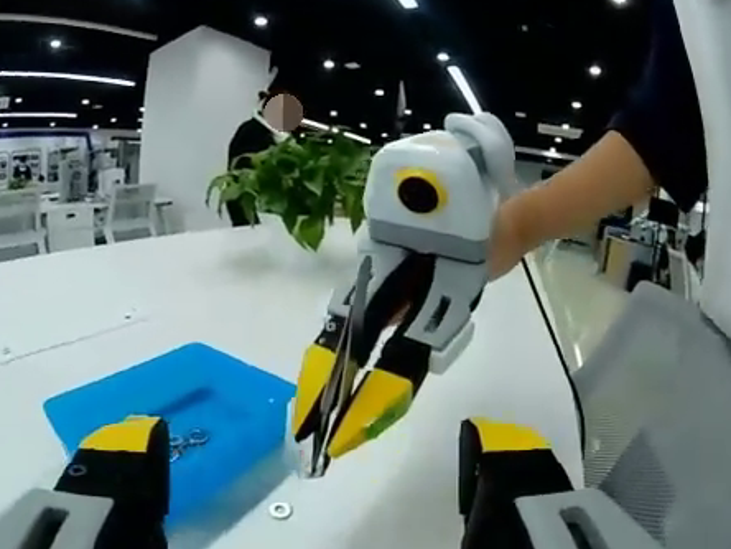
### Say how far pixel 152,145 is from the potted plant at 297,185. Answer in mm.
Around 3376 mm.

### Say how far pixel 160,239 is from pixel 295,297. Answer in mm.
Around 666 mm.

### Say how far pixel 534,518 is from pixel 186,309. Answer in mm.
Around 546 mm.

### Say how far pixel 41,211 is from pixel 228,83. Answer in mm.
Around 2292 mm.

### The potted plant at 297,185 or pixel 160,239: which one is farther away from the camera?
Pixel 160,239 is the more distant one.

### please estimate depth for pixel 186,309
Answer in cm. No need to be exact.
Depth: 50 cm.

